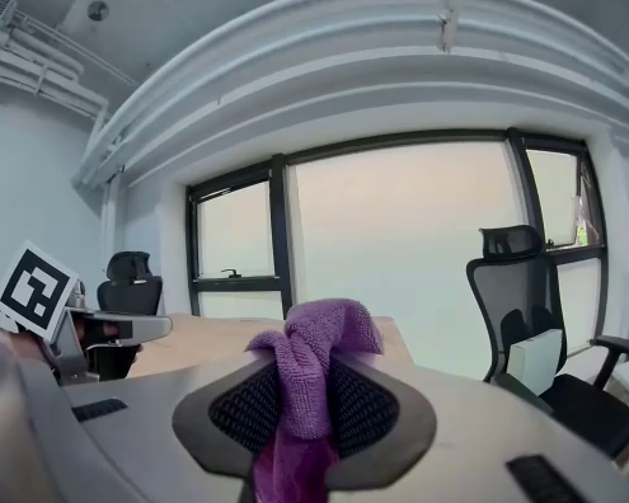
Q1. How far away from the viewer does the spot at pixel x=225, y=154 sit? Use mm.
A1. 1113 millimeters

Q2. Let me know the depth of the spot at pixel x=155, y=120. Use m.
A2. 0.855 meters

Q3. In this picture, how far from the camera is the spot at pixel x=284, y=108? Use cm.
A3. 95.2 centimeters

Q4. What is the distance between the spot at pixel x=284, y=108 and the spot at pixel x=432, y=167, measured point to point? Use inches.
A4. 37.6 inches

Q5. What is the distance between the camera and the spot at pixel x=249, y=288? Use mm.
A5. 1302 millimeters

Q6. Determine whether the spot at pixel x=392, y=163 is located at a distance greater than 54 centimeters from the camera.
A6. yes

